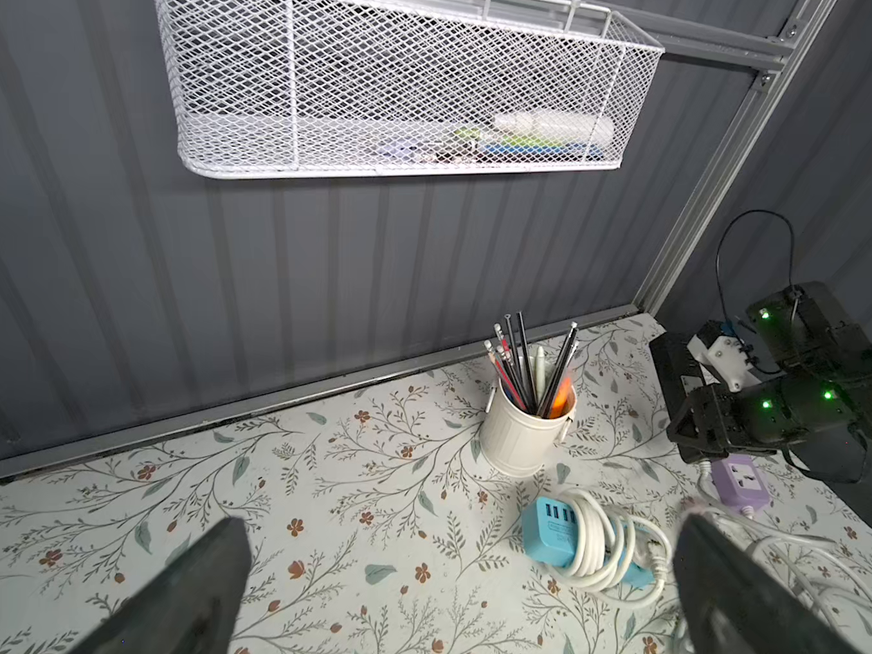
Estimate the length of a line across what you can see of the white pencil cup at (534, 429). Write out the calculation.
Real size ≈ 9.6 cm
Endpoints: (487, 412), (563, 439)
Size in pixels = √((563 - 487)² + (439 - 412)²) = 81 px
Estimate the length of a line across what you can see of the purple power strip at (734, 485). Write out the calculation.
Real size ≈ 6.4 cm
Endpoints: (718, 492), (760, 475)
Size in pixels = √((760 - 718)² + (492 - 475)²) = 45 px
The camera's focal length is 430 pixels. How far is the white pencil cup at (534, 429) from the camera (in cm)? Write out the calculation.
Depth = focal length · real size / size in pixels = 430 · 9.6 / 81 = 51.0 cm
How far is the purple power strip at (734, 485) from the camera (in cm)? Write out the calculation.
Depth = focal length · real size / size in pixels = 430 · 6.4 / 45 = 61.2 cm
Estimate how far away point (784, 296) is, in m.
0.429
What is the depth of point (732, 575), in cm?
7.8
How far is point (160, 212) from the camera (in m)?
0.397
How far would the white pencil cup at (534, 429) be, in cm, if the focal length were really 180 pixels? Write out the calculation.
Depth = focal length · real size / size in pixels = 180 · 9.6 / 81 = 21.3 cm
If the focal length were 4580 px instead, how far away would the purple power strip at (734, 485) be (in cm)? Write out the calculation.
Depth = focal length · real size / size in pixels = 4580 · 6.4 / 45 = 651.4 cm
